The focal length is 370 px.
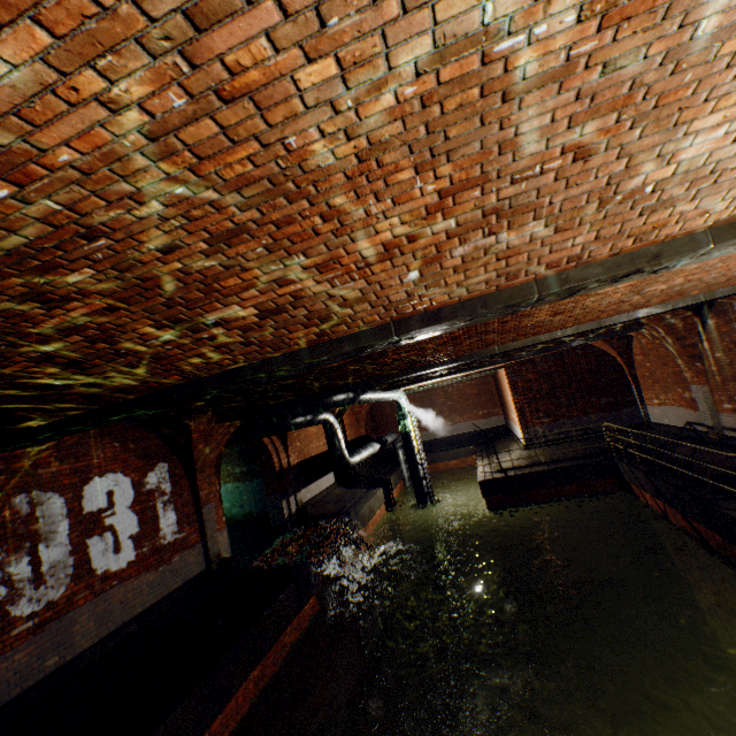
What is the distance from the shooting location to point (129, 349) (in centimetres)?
311

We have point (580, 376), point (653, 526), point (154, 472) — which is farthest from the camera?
point (580, 376)

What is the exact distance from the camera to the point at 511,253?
268 cm

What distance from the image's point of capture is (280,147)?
58.1 inches

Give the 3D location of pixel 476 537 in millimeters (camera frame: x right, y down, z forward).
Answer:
(6442, 10054, 21812)

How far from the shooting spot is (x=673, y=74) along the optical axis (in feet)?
5.06

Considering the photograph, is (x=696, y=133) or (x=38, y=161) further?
(x=696, y=133)

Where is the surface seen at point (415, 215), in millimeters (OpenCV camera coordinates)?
(276, -882, 2131)

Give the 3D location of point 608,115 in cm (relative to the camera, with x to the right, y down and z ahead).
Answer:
(111, -116, 169)

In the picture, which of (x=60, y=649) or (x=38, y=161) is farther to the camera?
(x=60, y=649)

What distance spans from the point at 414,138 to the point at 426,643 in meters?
16.4

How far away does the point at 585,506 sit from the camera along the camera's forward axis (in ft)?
45.9

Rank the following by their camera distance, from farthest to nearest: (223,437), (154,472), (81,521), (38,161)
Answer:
(223,437), (154,472), (81,521), (38,161)

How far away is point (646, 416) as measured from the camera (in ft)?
50.4

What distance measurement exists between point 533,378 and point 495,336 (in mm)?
10756

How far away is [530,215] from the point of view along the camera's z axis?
2.31m

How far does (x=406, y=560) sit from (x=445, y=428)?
10674 millimetres

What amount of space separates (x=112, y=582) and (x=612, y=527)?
15.7m

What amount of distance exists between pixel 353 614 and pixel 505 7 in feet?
47.4

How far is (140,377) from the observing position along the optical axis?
12.2 feet

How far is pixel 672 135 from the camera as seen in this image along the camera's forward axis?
74.1 inches

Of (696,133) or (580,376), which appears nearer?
(696,133)

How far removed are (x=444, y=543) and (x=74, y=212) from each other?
19.5 metres
